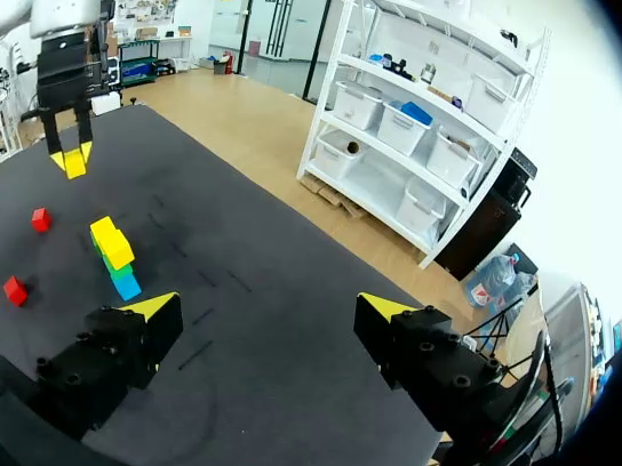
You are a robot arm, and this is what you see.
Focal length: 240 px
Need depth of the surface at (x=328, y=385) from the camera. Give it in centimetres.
26.6
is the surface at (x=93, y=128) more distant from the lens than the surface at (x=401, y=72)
No.
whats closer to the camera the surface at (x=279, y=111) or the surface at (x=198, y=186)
surface at (x=198, y=186)
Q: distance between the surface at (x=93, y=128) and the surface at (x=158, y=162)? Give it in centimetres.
34.9
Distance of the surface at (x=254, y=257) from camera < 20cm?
No.
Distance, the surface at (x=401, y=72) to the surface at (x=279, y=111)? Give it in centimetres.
169.0
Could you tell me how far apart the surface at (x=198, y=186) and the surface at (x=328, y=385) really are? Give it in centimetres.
41.2
